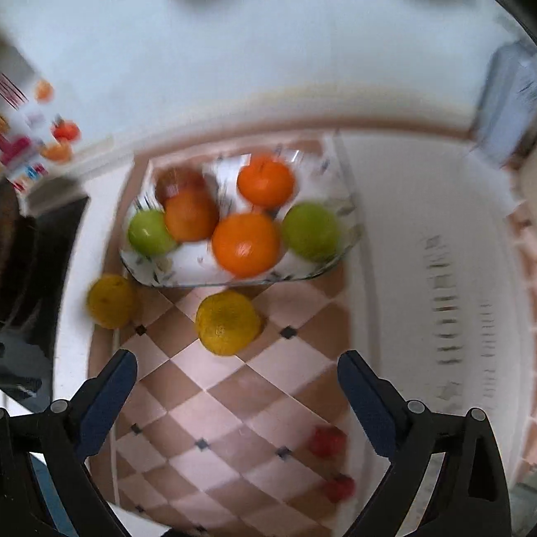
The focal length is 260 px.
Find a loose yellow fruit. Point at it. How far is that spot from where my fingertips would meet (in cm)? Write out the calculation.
Where the fingertips would meet: at (238, 350), depth ~ 12.9 cm
Loose yellow fruit: at (228, 322), depth ~ 20.4 cm
Forward = object depth - fingertip depth = 20.4 - 12.9 = 7.5 cm
Right of the fingertips ~ -0.8 cm
Down from the fingertips ~ -0.2 cm
Distance = sqrt(forward**2 + right**2 + down**2) = sqrt(7.5**2 + (-0.8)**2 + (-0.2)**2) = 7.5 cm
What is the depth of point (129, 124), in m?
0.336
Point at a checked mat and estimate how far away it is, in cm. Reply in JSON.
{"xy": [238, 413], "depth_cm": 22.3}
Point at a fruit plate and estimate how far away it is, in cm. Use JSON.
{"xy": [172, 264], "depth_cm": 28.3}
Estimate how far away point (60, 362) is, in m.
0.302
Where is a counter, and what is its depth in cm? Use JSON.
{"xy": [403, 207], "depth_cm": 23.9}
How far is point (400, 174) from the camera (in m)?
0.251
